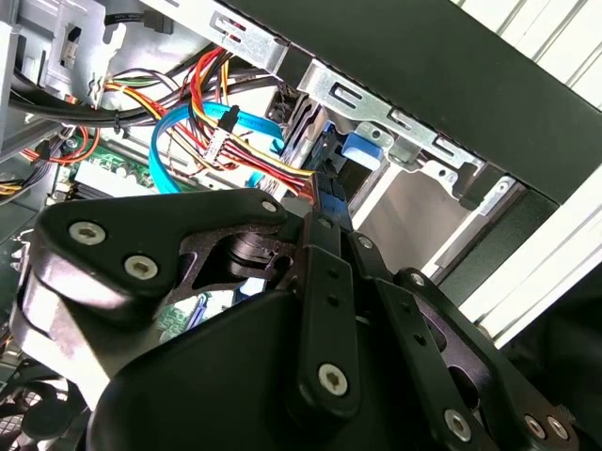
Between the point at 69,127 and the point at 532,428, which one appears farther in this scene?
the point at 69,127

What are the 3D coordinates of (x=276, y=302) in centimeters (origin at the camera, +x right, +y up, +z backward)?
(-0.6, -1.8, -8.7)

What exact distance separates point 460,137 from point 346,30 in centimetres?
5.9

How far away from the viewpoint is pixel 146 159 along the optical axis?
315 mm

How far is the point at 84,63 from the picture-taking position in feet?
0.753

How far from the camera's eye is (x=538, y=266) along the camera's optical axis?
39.8cm

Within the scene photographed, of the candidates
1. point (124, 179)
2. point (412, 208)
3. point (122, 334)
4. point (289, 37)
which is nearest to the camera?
point (122, 334)

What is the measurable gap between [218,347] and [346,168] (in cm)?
11.7

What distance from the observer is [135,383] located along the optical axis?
56 mm

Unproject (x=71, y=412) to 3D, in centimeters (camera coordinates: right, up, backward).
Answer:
(-21.0, -17.3, -33.7)

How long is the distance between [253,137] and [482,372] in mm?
247

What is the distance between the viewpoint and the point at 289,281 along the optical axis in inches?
3.94

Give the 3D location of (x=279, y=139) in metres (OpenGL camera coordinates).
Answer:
(-0.012, 0.049, -0.214)

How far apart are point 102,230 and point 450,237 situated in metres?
0.149

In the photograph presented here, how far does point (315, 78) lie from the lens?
0.135m

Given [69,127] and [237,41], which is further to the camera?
[69,127]

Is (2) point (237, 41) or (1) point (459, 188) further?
(1) point (459, 188)

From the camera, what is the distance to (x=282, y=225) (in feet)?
0.387

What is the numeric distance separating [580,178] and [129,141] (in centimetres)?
30.6

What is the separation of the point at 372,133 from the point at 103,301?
12.5 centimetres

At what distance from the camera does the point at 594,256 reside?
0.394 metres

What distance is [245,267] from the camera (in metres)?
0.111

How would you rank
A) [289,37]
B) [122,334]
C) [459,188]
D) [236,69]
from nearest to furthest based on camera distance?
[122,334] < [289,37] < [459,188] < [236,69]
